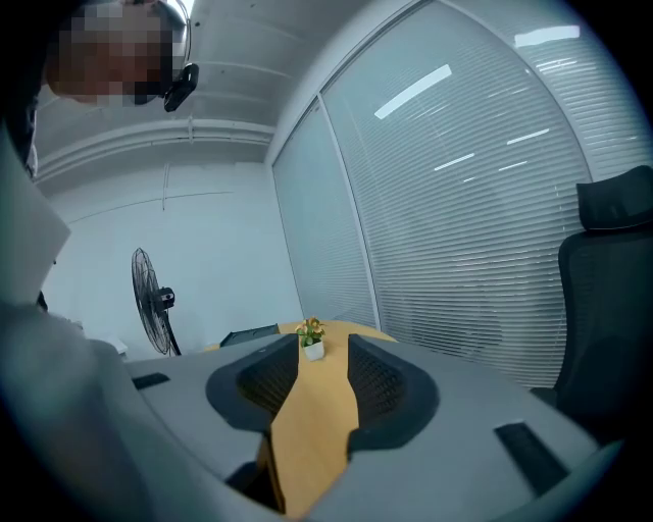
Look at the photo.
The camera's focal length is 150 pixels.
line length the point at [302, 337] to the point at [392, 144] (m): 0.97
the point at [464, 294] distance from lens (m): 0.52
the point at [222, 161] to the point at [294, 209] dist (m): 1.40
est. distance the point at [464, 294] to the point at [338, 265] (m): 0.81
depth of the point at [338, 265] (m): 1.14
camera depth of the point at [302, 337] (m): 0.49
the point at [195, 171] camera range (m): 1.50
